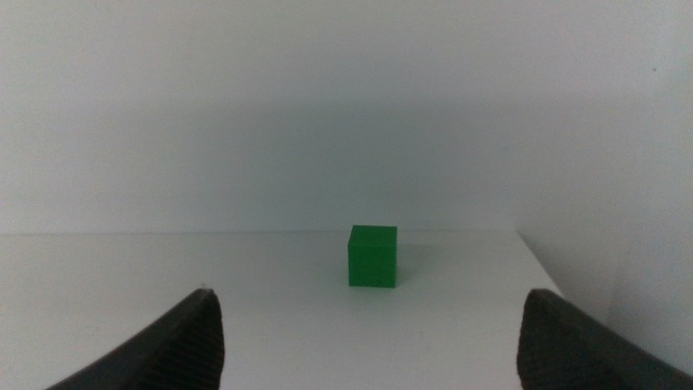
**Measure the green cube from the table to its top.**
49 mm

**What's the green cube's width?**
51 mm

